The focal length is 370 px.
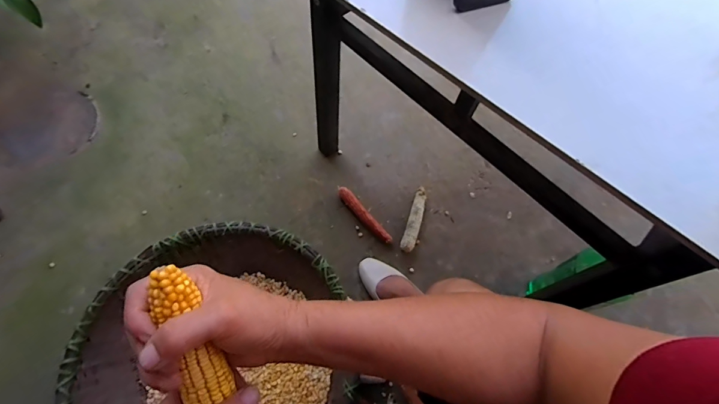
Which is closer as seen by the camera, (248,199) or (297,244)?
(297,244)

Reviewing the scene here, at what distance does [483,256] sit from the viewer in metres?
0.911

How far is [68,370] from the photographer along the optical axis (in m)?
0.628

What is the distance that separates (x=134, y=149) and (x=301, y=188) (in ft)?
1.488

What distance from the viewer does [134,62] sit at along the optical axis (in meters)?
1.111

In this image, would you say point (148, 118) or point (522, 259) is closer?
point (522, 259)

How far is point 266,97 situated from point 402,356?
0.941 meters

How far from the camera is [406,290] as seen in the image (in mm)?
791

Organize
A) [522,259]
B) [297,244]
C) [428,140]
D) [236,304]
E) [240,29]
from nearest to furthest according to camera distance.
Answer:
1. [236,304]
2. [297,244]
3. [522,259]
4. [428,140]
5. [240,29]

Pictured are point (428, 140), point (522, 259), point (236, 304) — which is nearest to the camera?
point (236, 304)

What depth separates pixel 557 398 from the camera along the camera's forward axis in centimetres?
27.1

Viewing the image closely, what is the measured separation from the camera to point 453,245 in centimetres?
91.7

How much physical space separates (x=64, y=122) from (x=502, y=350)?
1.180 meters

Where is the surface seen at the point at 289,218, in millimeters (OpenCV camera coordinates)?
(-172, 42, 925)

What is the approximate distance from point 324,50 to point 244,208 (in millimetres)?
416

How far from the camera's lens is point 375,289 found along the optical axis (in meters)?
0.821

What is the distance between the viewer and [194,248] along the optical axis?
78.3 cm

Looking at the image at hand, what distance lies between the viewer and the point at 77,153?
95.3 cm

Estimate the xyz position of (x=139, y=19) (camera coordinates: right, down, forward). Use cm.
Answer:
(-70.9, -58.7, 120.5)

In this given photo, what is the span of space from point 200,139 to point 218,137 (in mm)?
48

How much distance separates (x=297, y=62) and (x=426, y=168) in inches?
19.69

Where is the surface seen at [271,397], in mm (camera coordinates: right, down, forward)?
(-168, 373, 716)

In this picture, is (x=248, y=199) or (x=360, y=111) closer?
(x=248, y=199)
